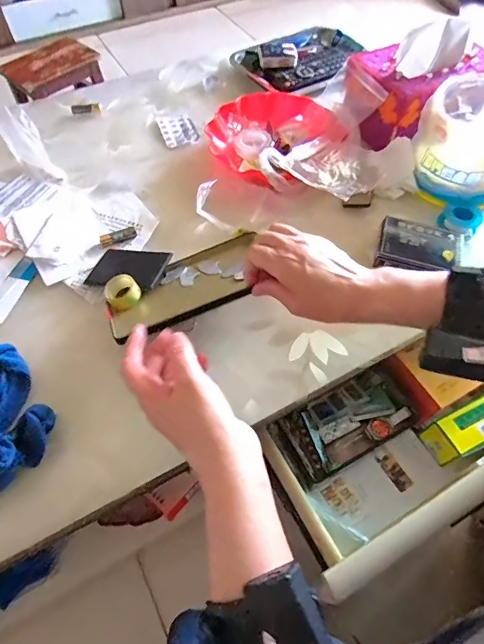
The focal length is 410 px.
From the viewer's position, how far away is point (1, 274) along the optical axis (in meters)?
0.516

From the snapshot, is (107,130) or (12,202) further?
(107,130)

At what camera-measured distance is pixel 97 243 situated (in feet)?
1.787

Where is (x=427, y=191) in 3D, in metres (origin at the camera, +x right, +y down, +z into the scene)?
(0.265, -0.187, 0.593)

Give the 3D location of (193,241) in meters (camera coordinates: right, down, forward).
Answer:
(-0.067, -0.111, 0.564)

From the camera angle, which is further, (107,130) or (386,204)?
(107,130)

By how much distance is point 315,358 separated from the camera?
0.460 meters

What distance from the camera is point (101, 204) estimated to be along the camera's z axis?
1.928ft

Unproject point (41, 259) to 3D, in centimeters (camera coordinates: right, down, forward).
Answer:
(-25.4, -7.8, 51.9)

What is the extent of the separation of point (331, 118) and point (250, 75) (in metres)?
0.216

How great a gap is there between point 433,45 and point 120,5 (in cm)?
186.8

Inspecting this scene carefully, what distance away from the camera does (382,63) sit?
0.618 metres

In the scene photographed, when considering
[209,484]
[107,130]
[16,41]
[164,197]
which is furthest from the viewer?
[16,41]

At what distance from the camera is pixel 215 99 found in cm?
75.2

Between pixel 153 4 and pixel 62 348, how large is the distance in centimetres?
214.1

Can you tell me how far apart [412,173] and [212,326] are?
368 mm

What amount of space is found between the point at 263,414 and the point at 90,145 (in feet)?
1.696

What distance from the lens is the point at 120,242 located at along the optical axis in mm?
543

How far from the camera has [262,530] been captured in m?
0.252

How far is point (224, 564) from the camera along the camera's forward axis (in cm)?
24.4

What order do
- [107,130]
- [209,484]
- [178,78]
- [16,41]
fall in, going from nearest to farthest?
[209,484]
[107,130]
[178,78]
[16,41]

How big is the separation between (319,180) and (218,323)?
0.246 metres

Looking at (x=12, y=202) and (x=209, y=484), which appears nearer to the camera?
(x=209, y=484)
